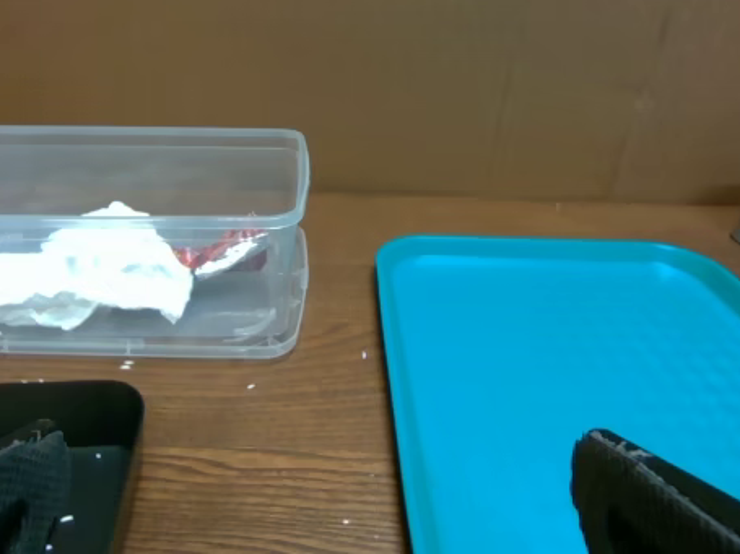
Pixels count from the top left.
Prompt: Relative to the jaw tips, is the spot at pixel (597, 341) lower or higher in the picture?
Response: In the picture, the spot at pixel (597, 341) appears higher than the jaw tips.

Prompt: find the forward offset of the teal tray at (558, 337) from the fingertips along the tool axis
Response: 0.255 m in the pointing direction.

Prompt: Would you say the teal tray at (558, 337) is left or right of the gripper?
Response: Right, no doubt.

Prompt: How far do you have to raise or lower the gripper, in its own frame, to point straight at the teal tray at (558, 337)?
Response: Move 0.148 m down.

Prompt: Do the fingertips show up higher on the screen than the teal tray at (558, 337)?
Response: No.

